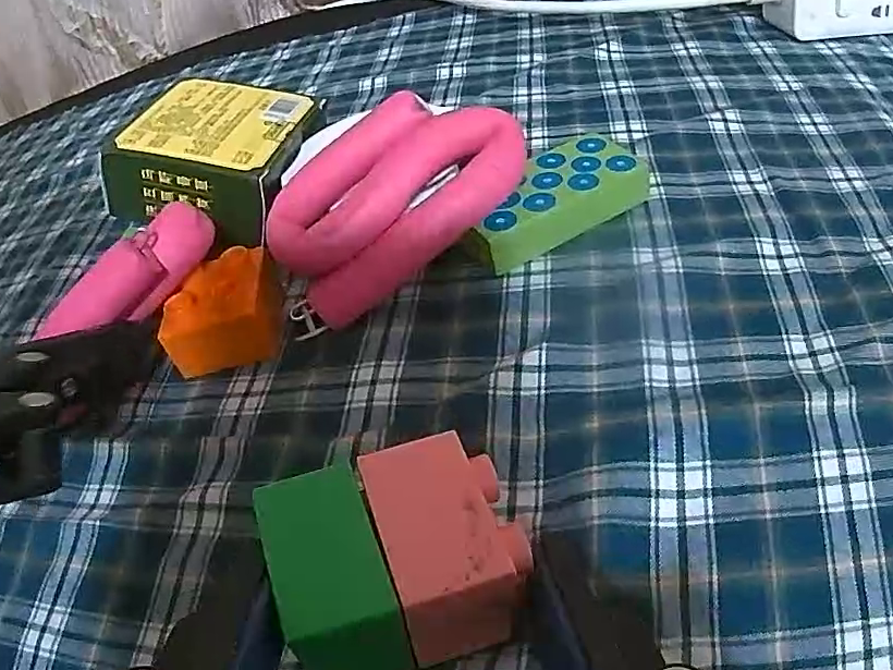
the yellow printed label at (213, 124) / the orange plastic building brick at (225, 316) distance: 8.6 cm
estimated width of the orange plastic building brick at (225, 316): 3.7 cm
camera-nearest of the yellow printed label at (213, 124) and the orange plastic building brick at (225, 316): the orange plastic building brick
